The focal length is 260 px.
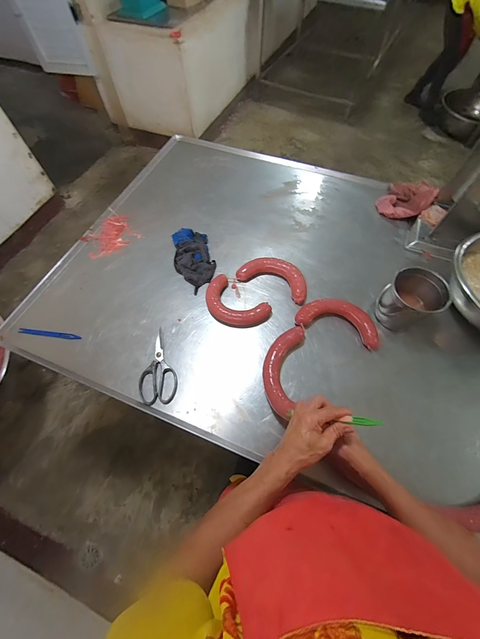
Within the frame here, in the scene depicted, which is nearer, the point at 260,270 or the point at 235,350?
the point at 235,350

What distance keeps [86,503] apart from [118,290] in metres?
1.020

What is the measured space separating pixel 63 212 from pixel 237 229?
1803mm

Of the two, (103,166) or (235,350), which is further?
(103,166)

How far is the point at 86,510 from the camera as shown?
115.1 cm

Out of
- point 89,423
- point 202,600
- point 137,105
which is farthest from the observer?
point 137,105

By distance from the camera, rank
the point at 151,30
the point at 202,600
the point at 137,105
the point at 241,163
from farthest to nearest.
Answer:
the point at 137,105
the point at 151,30
the point at 241,163
the point at 202,600

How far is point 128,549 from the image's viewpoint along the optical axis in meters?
1.063

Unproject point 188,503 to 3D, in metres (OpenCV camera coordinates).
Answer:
(-0.229, 0.816, 1.165)

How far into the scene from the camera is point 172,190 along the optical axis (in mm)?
1000

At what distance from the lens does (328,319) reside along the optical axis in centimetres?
73.2

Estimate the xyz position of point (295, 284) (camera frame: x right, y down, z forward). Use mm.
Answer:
(162, -103, 765)

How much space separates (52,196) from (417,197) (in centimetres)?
228.1

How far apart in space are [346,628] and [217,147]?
133.1 cm

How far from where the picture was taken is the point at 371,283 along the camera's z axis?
80.0 centimetres

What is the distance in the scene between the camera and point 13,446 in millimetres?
1259

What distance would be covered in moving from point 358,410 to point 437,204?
766 mm

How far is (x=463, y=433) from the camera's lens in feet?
2.044

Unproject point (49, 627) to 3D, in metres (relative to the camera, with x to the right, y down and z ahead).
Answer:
(-0.558, 0.905, 0.773)

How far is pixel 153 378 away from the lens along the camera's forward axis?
0.670 metres

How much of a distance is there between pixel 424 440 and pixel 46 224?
2.514 metres

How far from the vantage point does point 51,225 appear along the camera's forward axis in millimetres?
1974

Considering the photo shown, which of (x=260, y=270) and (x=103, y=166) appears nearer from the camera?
(x=260, y=270)
